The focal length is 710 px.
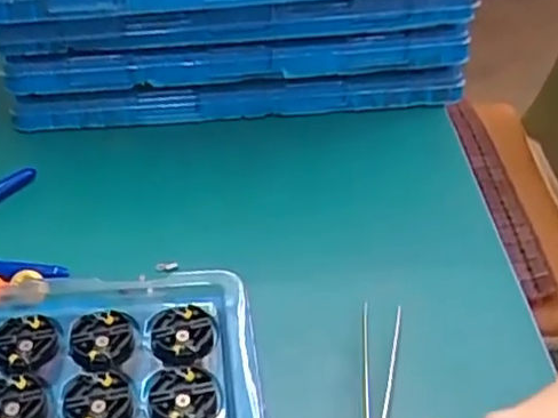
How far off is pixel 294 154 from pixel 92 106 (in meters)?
0.19

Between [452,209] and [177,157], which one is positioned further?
[452,209]

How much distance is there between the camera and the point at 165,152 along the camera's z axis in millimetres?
605

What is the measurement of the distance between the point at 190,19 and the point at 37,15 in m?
0.11

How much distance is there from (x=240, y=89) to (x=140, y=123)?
87 millimetres

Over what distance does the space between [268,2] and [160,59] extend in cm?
9.3

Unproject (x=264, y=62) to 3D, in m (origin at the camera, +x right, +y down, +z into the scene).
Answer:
(-0.012, -0.115, 0.550)

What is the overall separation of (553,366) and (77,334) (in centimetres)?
60.8

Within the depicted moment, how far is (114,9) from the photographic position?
1.589 feet

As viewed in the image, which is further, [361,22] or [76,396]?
[361,22]

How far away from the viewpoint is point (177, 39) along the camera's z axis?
20.33 inches

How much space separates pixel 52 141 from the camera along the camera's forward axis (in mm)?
570

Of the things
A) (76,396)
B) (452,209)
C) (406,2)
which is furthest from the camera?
(452,209)

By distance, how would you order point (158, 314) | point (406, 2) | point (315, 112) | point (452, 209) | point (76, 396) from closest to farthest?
point (76, 396) → point (158, 314) → point (406, 2) → point (315, 112) → point (452, 209)

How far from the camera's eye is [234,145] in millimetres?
611

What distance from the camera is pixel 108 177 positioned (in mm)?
627

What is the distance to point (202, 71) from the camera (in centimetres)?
54.3

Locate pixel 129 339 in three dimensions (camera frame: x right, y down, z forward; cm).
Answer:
(-7.5, 6.6, 35.3)

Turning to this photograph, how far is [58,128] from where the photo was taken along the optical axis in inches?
21.88

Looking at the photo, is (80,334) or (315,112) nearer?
(80,334)

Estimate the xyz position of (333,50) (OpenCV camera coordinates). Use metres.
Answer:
(0.042, -0.124, 0.554)

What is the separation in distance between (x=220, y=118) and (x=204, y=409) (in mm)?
298

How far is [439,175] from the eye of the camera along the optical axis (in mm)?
683
